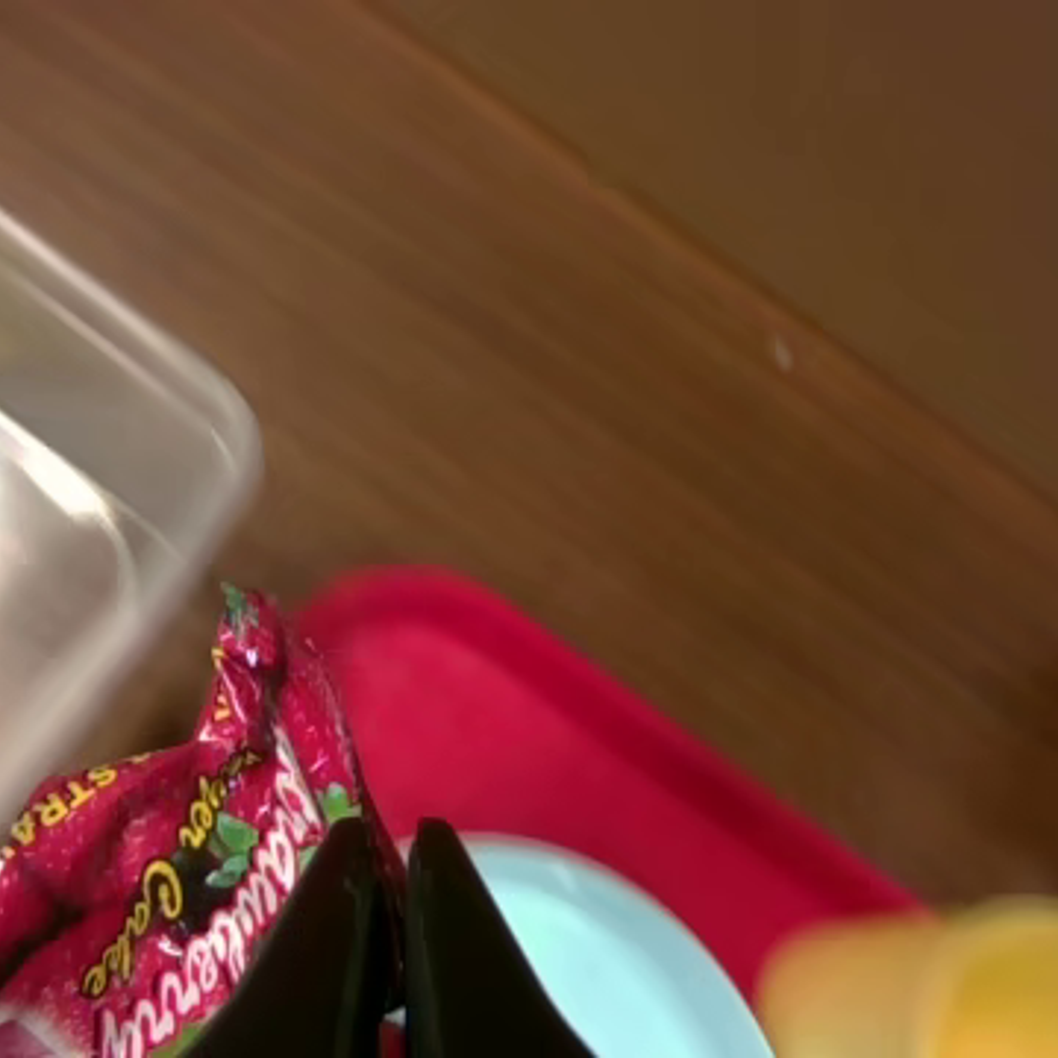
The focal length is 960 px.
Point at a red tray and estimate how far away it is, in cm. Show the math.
Position in the image: (512, 747)
Edge pixels: (303, 612), (771, 947)
Apparent span = √((771 - 303)² + (947 - 612)²) = 576 px
Actual span ≈ 17.8 cm
Depth = focal length · actual span / apparent span = 960 · 17.8 / 576 = 29.7 cm
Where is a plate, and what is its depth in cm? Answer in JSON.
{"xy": [639, 985], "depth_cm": 27.3}
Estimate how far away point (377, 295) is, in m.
0.350
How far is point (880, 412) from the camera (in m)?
0.378
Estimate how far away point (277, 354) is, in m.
0.334
